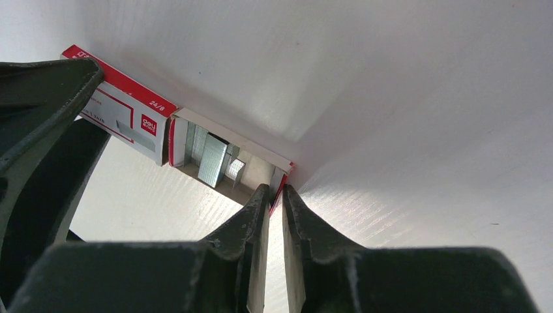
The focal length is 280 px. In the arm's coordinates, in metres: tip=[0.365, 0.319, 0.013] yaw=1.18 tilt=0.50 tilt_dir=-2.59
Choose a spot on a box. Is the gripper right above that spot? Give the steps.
Box: at (125, 107)
Spot straight below the gripper: (278, 184)
Gap right in the image ≈ -0.084 m
Gap up in the image ≈ 0.036 m
Image right, in the arm's axes = (cos(yaw), sin(yaw)) = (cos(1.18), sin(1.18)) = (0.381, 0.925)
Image up, in the arm's axes = (-sin(yaw), cos(yaw)) = (-0.925, 0.381)
Move = gap right × image right + gap up × image up = -0.084 × (0.381, 0.925) + 0.036 × (-0.925, 0.381) = (-0.065, -0.064) m
Target = tip + move = (0.365, 0.319) + (-0.065, -0.064) = (0.300, 0.255) m
Length of the move = √((-0.065)² + (-0.064)²) = 0.091 m
Lined up (within 0.02 m)? 0.091 ≥ 0.02, so no
